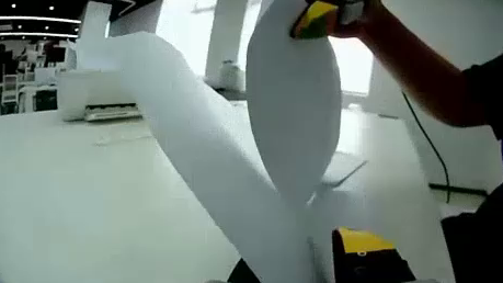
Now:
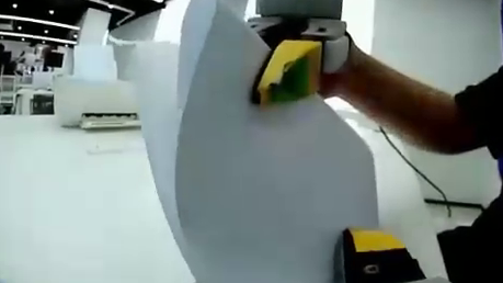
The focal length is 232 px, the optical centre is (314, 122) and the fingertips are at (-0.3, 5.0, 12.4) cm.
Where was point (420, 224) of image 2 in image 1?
[423, 210]
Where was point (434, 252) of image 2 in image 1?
[436, 241]
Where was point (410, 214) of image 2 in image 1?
[413, 200]
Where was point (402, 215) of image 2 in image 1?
[406, 201]
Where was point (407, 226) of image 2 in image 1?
[410, 212]
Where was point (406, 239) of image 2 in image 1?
[409, 226]
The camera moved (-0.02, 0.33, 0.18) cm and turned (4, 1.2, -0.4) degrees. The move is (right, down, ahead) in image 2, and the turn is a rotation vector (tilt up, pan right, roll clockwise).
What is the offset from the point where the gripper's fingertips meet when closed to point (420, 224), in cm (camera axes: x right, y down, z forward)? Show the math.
Match in image 1: (423, 210)
Lens distortion: too large to triangulate
Depth by eye ≈ 26.0 cm
Right of the camera ≈ 14.0 cm
Down from the camera ≈ 13.4 cm
From the fingertips = (right, down, depth) − fingertips = (14.0, 13.4, 26.0) − (-0.3, 5.0, 12.4) = (14.3, 8.4, 13.6) cm
Would closing now pinch that exact spot? no
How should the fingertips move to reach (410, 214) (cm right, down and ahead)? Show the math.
Match in image 1: (413, 200)
Lens distortion: too large to triangulate
Depth by eye ≈ 29.2 cm
Right of the camera ≈ 13.8 cm
Down from the camera ≈ 13.2 cm
From the fingertips = (right, down, depth) − fingertips = (13.8, 13.2, 29.2) − (-0.3, 5.0, 12.4) = (14.1, 8.2, 16.8) cm
Would closing now pinch that exact spot? no
